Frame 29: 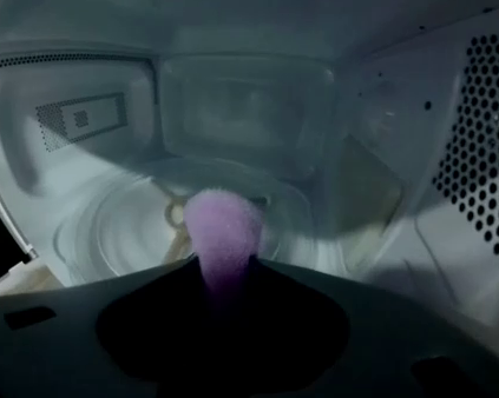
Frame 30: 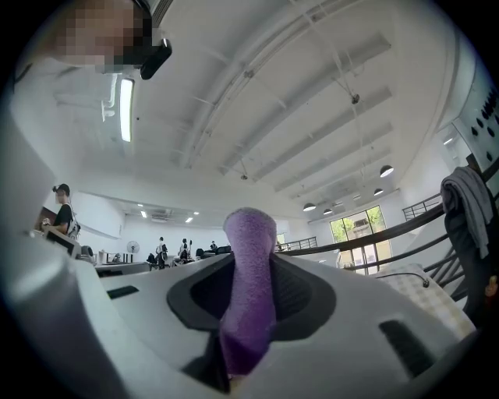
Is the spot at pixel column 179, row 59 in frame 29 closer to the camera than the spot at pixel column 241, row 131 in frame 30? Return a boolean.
true
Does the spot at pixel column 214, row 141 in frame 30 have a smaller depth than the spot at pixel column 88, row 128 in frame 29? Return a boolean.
false
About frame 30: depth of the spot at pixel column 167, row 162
approximately 316.2 cm
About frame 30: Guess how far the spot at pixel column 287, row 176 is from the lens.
approximately 496.2 cm
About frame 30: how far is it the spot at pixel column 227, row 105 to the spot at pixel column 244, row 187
approximately 317.8 cm
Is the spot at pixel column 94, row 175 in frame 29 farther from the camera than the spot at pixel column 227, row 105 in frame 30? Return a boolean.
false
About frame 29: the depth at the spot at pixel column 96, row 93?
approximately 16.0 cm
